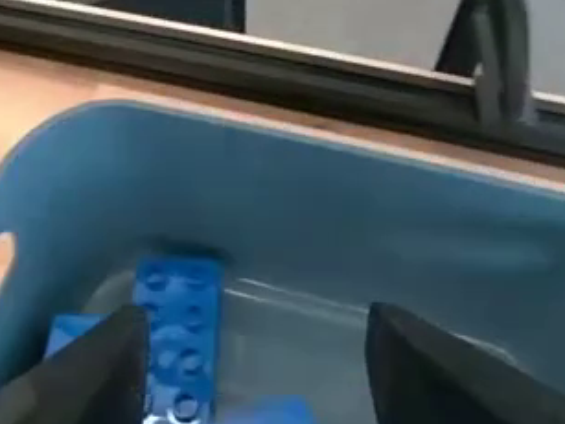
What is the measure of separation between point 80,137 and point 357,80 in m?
0.148

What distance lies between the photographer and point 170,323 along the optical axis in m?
0.209

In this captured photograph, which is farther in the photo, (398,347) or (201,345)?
(201,345)

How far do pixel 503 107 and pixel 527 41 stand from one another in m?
0.031

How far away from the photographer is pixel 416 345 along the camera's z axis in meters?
0.089

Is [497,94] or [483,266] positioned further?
[497,94]

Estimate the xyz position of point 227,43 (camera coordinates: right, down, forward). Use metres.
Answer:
(-0.029, -0.085, 0.302)

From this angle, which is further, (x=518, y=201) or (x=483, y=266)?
(x=483, y=266)

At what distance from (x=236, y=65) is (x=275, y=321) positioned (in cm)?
12.9

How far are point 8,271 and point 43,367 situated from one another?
0.124m

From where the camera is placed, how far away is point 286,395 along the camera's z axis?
0.721 ft

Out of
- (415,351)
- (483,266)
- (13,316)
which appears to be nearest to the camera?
(415,351)

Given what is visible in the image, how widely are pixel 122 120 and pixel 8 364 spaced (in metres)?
0.091

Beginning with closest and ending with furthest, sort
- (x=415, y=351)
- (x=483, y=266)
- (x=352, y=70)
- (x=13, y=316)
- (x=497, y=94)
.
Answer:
(x=415, y=351), (x=13, y=316), (x=483, y=266), (x=497, y=94), (x=352, y=70)

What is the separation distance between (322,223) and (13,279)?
4.27 inches

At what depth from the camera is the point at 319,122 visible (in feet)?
0.959

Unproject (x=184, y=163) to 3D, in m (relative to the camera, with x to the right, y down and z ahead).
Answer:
(-0.035, -0.017, 0.208)

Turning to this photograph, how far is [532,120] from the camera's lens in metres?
0.272

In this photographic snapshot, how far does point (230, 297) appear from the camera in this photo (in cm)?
23.9

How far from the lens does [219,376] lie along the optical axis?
222 millimetres

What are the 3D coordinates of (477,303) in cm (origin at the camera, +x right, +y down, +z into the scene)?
(7.0, 3.3, 22.7)

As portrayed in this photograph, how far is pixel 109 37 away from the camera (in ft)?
0.986

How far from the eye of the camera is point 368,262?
227 millimetres
